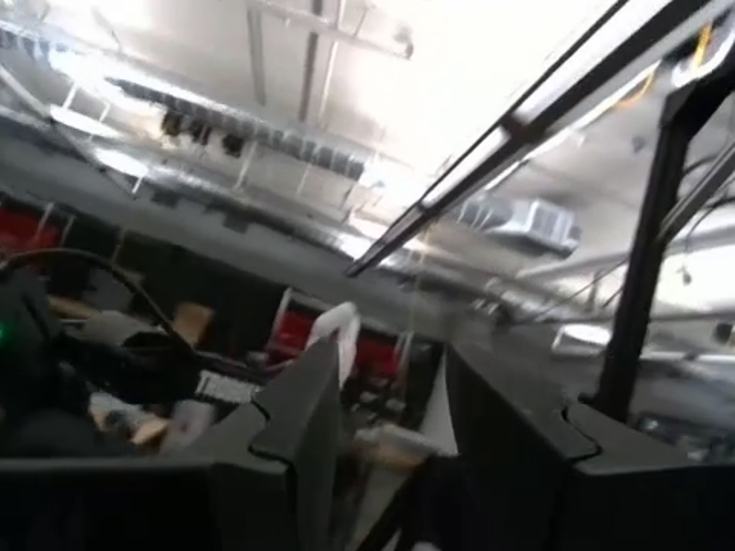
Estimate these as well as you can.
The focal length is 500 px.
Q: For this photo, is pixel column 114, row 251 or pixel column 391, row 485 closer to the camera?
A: Pixel column 391, row 485.
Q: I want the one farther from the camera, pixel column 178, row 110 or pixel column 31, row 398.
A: Pixel column 178, row 110.
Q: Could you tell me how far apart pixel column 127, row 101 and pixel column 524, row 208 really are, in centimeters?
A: About 327 centimeters.
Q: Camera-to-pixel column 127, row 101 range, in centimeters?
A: About 398 centimeters.
